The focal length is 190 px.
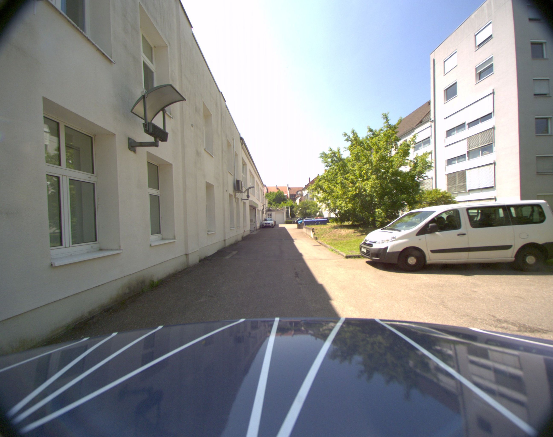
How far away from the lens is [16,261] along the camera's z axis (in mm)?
2328

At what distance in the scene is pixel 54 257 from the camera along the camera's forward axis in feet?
9.93

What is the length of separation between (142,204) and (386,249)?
6.43 metres

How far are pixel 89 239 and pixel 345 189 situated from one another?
1251 cm

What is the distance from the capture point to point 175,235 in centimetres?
587

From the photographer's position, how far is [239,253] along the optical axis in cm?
986

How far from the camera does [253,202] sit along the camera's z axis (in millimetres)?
22194

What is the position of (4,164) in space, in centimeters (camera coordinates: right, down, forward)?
(-319, -66, 227)

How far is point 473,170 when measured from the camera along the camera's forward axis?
18.6 meters

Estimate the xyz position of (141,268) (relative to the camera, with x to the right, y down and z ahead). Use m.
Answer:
(-3.09, 1.08, 4.42)

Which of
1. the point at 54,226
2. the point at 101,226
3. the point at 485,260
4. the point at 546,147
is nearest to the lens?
the point at 54,226

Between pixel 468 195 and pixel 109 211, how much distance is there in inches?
1068

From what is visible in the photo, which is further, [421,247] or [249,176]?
[249,176]

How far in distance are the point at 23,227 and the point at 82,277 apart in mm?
1065

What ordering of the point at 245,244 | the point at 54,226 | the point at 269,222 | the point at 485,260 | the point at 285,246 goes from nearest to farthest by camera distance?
the point at 54,226
the point at 485,260
the point at 285,246
the point at 245,244
the point at 269,222

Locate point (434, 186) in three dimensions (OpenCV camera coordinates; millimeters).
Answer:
(18417, -3961, 22748)

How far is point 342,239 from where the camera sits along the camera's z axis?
12.5 meters

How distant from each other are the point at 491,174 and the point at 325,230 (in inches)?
632

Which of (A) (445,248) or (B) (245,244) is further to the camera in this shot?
(B) (245,244)

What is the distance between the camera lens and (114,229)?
373 centimetres

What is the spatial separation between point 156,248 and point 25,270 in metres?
2.94

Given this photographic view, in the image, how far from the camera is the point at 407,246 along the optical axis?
5.33 m
